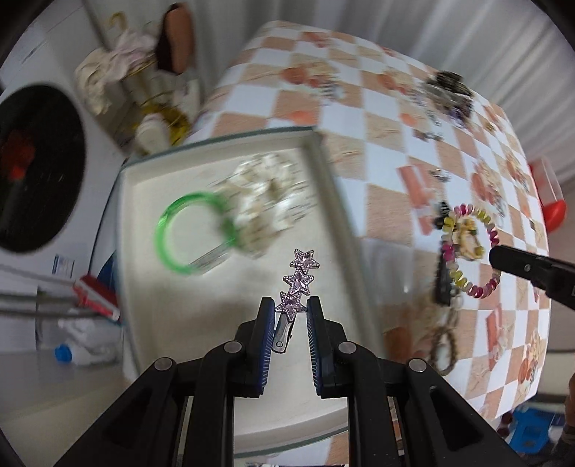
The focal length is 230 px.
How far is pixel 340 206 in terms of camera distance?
197mm

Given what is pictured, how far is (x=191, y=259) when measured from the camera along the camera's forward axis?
198 millimetres

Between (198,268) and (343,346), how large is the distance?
160mm

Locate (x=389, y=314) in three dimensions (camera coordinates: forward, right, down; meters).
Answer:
(0.207, 0.104, 0.082)

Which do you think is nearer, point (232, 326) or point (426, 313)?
point (232, 326)

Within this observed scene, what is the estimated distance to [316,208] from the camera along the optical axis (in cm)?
22.2

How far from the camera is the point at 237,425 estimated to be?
0.518 ft

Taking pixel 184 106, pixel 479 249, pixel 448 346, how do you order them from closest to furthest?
pixel 448 346
pixel 479 249
pixel 184 106

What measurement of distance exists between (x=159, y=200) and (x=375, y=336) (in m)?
0.250

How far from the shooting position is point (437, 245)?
23.6cm

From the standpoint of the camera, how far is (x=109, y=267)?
67.8 cm

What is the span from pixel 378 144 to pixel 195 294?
0.914 feet

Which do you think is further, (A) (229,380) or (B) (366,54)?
(B) (366,54)

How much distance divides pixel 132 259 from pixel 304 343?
187 millimetres

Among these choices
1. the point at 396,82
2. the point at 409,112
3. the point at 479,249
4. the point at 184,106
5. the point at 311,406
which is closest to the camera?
the point at 311,406

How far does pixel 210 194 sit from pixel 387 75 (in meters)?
0.398

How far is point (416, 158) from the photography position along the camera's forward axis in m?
0.272

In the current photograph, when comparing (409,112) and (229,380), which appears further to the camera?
(409,112)

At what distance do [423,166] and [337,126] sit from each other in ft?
0.434

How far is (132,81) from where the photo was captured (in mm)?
736

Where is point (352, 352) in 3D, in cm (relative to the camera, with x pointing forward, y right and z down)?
(7.0, 2.3, 4.1)

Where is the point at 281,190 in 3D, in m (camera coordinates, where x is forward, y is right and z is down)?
(0.181, -0.005, -0.035)

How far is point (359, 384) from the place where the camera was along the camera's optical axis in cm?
5.3
